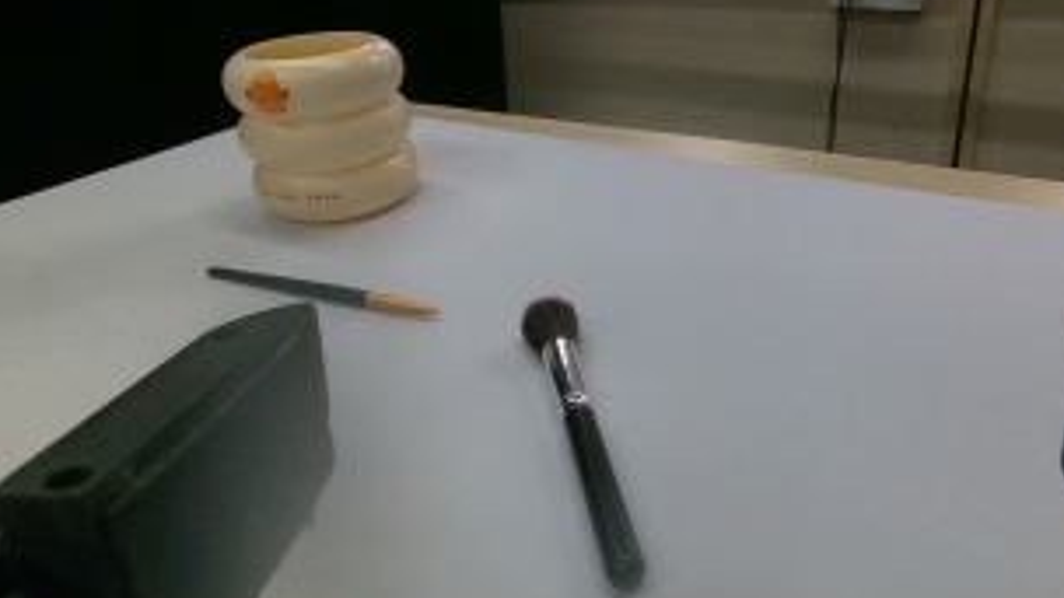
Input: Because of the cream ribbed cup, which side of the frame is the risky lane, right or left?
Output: Left
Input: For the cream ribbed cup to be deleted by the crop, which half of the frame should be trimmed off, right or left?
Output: Left
